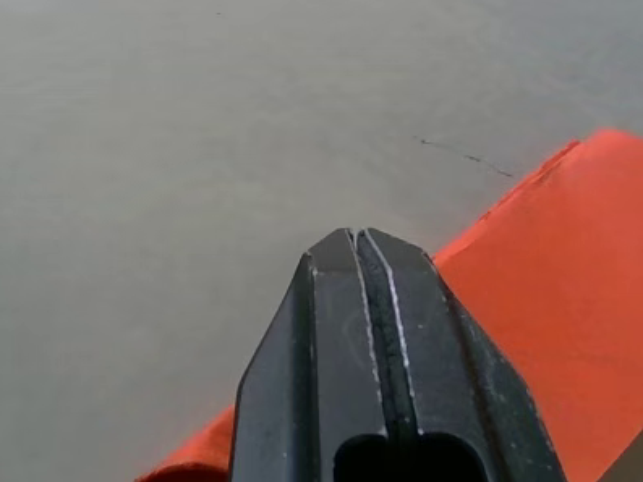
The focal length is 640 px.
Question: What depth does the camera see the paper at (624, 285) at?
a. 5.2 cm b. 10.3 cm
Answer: b. 10.3 cm

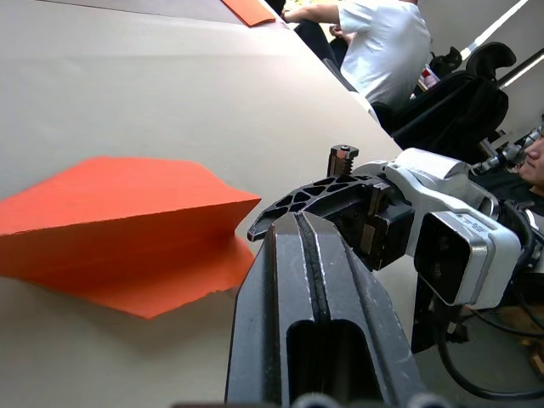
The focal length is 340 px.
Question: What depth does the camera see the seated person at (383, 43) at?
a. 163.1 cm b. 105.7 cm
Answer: b. 105.7 cm

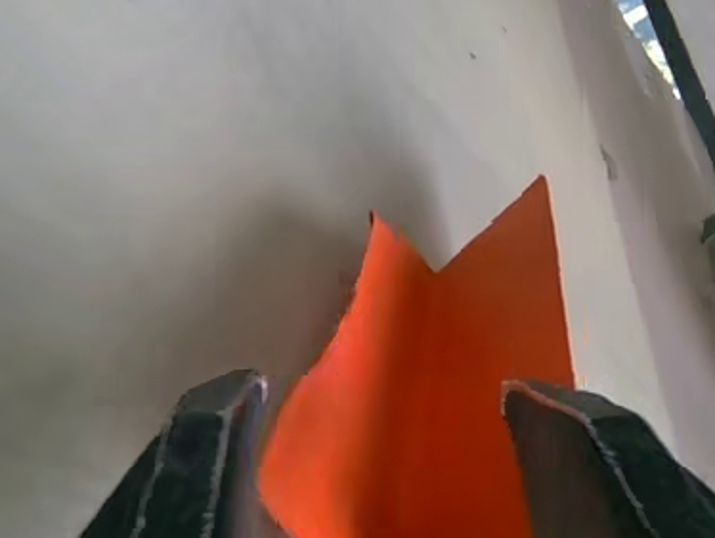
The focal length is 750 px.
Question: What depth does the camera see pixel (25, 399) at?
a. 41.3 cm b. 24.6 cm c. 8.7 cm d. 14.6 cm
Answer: c. 8.7 cm

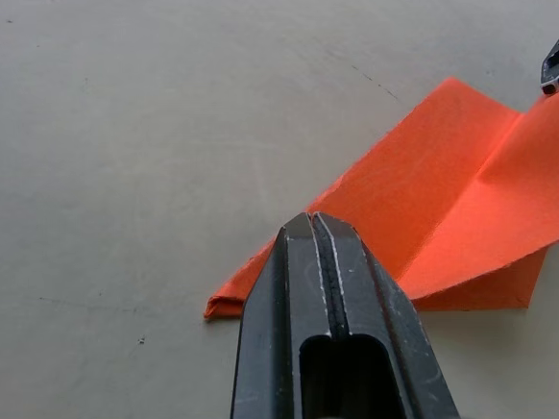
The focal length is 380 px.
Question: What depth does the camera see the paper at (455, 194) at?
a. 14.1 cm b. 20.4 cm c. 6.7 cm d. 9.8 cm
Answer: a. 14.1 cm

